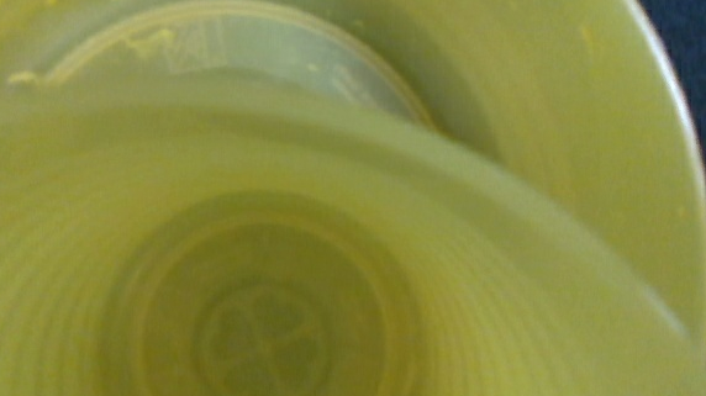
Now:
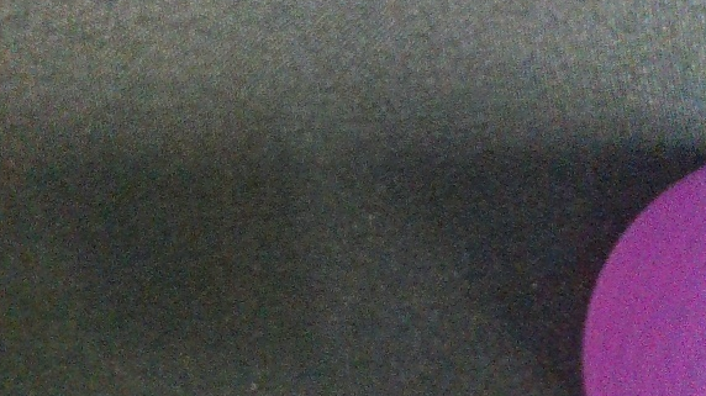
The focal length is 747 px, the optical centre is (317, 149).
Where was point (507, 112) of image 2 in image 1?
out of view
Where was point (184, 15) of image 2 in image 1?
out of view
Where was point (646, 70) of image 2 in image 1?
out of view
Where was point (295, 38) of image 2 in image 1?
out of view
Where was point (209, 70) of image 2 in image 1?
out of view
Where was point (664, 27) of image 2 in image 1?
out of view
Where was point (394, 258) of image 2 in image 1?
out of view
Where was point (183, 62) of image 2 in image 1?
out of view
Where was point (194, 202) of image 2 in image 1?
out of view
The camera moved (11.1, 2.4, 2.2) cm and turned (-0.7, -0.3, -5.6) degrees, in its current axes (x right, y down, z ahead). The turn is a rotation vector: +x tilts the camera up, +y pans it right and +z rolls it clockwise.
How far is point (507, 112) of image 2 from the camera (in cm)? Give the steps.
Match in image 1: out of view, so can't triangulate
Depth by eye ≈ 10.8 cm
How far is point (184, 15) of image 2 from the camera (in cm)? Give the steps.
Match in image 1: out of view, so can't triangulate
Depth by eye ≈ 10.9 cm
